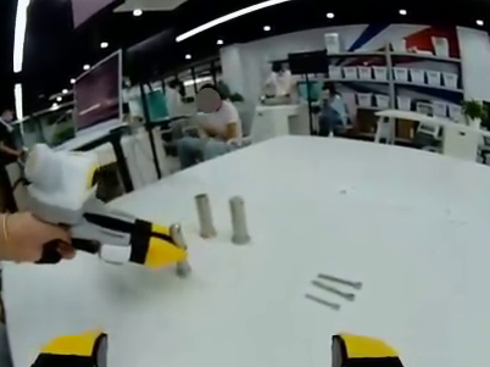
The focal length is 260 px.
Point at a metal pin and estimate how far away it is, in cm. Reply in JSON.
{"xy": [240, 237], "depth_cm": 35.7}
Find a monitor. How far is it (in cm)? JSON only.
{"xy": [96, 89], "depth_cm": 72.5}
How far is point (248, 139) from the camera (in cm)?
239.9
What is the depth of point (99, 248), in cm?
24.2
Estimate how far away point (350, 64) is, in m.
3.926
